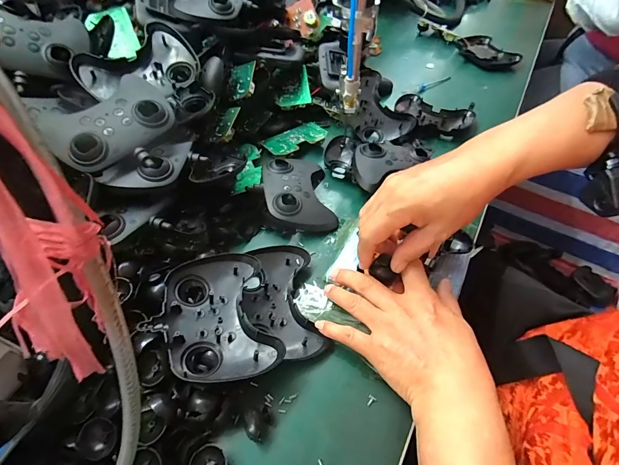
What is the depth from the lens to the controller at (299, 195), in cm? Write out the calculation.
Edges: (266, 216), (337, 216)
Actual span parallel to the image plane: about 8.9 cm
Span in the image = 337 - 266 = 71 px
Focal length: about 340 px
Depth = focal length * actual span / span in the image = 340 * 8.9 / 71 = 42.6 cm
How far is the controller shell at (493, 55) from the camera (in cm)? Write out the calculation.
Edges: (459, 38), (512, 67)
Actual span parallel to the image plane: about 12.1 cm
Span in the image = sqrt((512 - 459)^2 + (67 - 38)^2) = 60 px
Depth = focal length * actual span / span in the image = 340 * 12.1 / 60 = 68.6 cm
